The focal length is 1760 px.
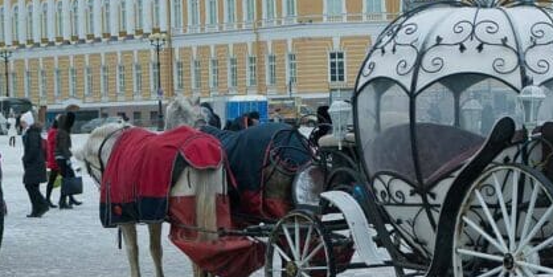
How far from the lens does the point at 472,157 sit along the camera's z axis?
825 cm

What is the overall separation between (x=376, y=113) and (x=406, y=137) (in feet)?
1.14

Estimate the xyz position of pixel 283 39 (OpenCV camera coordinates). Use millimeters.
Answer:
(302, -4113, 72950)

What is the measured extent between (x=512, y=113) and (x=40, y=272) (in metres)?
5.87

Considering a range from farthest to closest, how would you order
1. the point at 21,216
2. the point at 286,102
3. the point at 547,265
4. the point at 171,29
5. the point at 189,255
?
the point at 171,29, the point at 286,102, the point at 21,216, the point at 189,255, the point at 547,265

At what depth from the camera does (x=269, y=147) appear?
10.4 metres

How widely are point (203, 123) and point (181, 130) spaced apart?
0.52 meters

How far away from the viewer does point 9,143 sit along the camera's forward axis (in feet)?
191

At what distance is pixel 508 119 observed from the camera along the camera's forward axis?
7.95m

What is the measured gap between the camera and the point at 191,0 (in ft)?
258

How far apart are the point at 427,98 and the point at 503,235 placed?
1.04 metres

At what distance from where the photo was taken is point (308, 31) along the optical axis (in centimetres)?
7220

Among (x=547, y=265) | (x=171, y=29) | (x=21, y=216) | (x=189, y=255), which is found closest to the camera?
(x=547, y=265)

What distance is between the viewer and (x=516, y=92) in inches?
343

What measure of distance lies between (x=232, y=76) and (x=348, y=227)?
66911mm

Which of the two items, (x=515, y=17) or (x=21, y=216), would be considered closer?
(x=515, y=17)

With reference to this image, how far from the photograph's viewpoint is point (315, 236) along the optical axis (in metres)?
9.52

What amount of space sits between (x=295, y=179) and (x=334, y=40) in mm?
61802

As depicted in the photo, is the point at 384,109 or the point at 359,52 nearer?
the point at 384,109

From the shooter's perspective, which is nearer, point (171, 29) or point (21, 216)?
point (21, 216)

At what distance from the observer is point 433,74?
8886 millimetres

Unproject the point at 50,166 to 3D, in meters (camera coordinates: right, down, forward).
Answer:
(-2.83, 0.35, 22.07)

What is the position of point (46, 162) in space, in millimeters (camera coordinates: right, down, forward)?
(-2940, 305, 22525)
